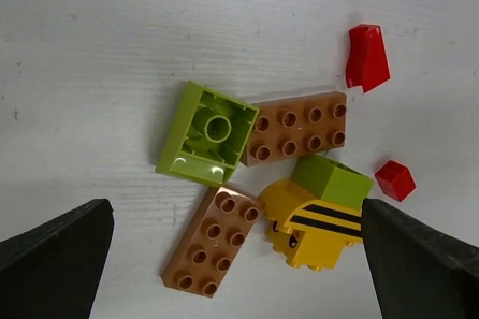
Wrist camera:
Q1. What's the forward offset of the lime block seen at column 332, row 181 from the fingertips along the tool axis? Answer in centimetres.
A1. 5.1 centimetres

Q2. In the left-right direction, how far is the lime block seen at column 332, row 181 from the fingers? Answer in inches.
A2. 2.0 inches to the right

